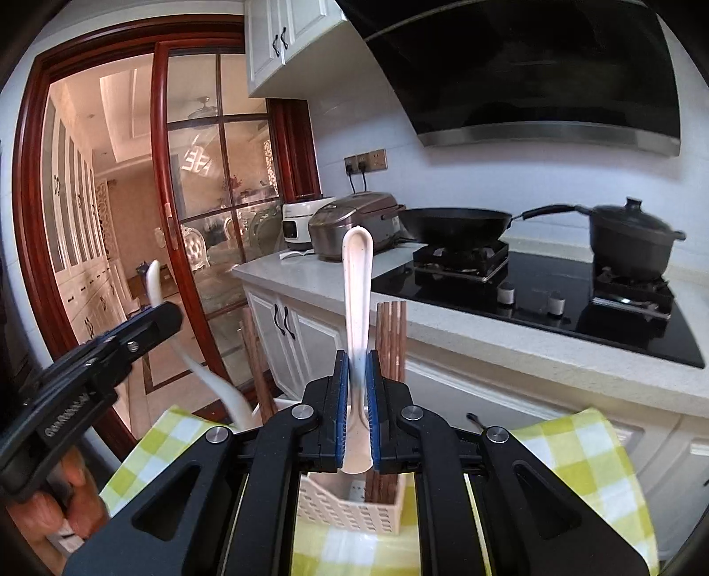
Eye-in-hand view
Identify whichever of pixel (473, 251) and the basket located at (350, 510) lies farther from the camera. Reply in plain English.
Measured from the camera, the farther of pixel (473, 251) and the basket located at (350, 510) is pixel (473, 251).
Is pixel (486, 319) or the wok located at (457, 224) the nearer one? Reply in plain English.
In the comparison between pixel (486, 319) and the wok located at (457, 224), the closer to the camera is pixel (486, 319).
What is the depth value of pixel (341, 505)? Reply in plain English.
The camera depth at pixel (341, 505) is 7.1 in.
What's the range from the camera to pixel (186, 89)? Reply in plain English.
The camera sees pixel (186, 89) at a depth of 35.1 in.
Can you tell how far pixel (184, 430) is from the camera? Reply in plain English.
The photo places pixel (184, 430) at a depth of 15.2 in.
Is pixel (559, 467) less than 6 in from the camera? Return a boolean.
false
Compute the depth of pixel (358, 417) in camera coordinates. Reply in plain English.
The estimated depth of pixel (358, 417) from the camera is 4.9 in.
